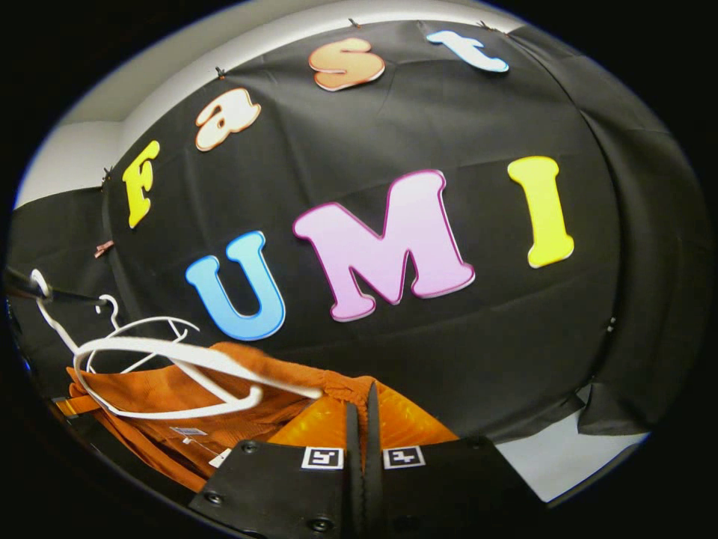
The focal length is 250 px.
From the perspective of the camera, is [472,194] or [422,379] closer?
[472,194]

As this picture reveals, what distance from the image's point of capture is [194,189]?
53.8 cm

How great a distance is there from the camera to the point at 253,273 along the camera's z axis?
0.569m

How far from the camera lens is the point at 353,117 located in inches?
18.08

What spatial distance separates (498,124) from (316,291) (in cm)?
65.4

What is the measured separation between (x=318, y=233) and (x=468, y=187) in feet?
1.173

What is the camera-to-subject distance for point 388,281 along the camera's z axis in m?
0.533

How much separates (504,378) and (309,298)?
642mm

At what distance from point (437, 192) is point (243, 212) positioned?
1.534ft

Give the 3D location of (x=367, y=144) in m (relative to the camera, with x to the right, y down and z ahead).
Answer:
(0.019, -0.319, 0.472)

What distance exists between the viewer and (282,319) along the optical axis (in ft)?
1.931

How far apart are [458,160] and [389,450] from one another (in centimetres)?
56.1

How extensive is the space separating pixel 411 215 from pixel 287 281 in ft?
1.109

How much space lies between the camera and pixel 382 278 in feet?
1.751

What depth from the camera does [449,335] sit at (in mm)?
549

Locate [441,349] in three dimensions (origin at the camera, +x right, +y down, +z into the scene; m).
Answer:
(0.214, 0.232, 0.560)

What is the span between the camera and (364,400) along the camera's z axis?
10.9 centimetres

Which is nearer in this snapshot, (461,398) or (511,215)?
(511,215)

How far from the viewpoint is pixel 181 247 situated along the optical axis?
581 millimetres

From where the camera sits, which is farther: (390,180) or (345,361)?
(345,361)

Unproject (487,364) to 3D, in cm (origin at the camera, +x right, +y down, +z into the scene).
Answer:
(36.5, 30.5, 55.8)
